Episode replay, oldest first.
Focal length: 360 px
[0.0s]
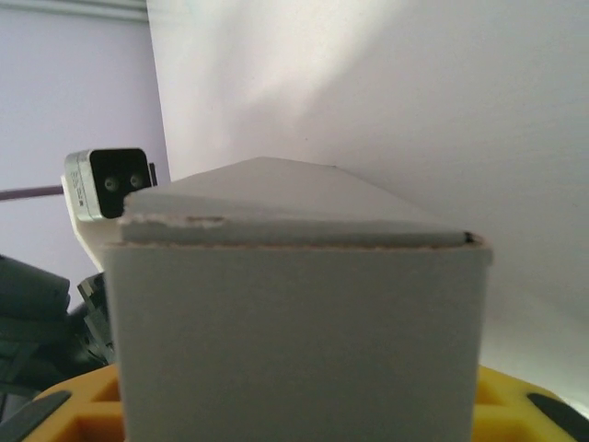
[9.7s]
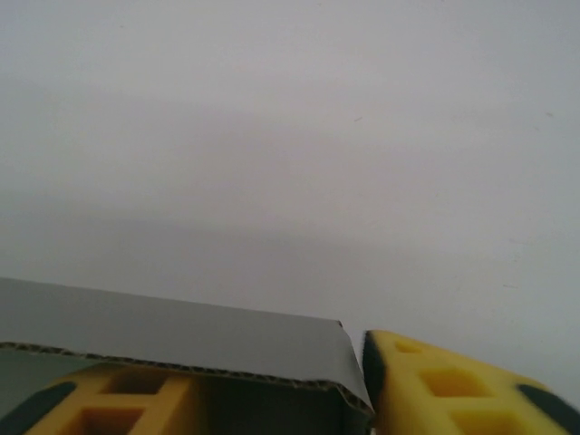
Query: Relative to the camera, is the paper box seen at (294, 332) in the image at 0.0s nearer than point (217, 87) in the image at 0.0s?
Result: yes
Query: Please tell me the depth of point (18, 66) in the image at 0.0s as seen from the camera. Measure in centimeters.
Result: 56 cm
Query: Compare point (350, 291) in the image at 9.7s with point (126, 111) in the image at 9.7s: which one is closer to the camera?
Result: point (350, 291) in the image at 9.7s
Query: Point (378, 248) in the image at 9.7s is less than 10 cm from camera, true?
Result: no
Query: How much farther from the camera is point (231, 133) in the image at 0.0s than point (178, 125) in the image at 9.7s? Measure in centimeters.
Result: 5 cm
